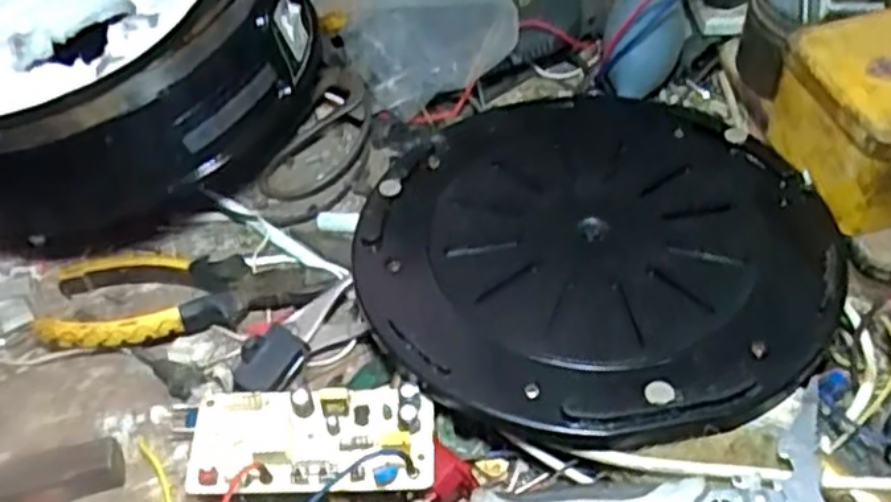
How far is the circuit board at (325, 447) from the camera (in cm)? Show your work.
Edges: (190, 444), (434, 438)
Actual size across the view: about 11.3 cm
Size in pixels = sqrt((434 - 190)^2 + (444 - 438)^2) = 244 px
Focal length: about 840 px
Depth = focal length * actual size / size in pixels = 840 * 11.3 / 244 = 38.9 cm
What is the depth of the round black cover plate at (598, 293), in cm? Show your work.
Edges: (351, 272), (847, 272)
Actual size across the view: about 26.5 cm
Size in pixels = 847 - 351 = 496 px
Depth = focal length * actual size / size in pixels = 840 * 26.5 / 496 = 44.9 cm
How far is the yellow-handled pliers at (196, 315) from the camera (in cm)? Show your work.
Edges: (35, 319), (313, 299)
Actual size across the view: about 15.6 cm
Size in pixels = sqrt((313 - 35)^2 + (319 - 299)^2) = 279 px
Depth = focal length * actual size / size in pixels = 840 * 15.6 / 279 = 47.0 cm
